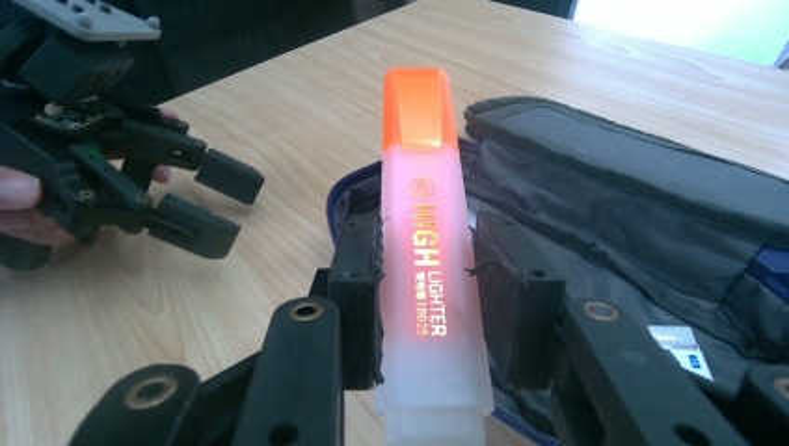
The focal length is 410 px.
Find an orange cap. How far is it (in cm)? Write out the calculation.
Location: (417, 97)
Edge pixels: (384, 108), (451, 108)
Size in pixels = 451 - 384 = 67 px
Physical size ≈ 2.2 cm
Depth = focal length × physical size / size in pixels = 410 × 2.2 / 67 = 13.5 cm
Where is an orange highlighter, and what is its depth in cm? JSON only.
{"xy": [434, 394], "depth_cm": 8.0}
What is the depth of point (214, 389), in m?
0.06
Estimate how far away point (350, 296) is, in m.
0.07
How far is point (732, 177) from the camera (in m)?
0.22
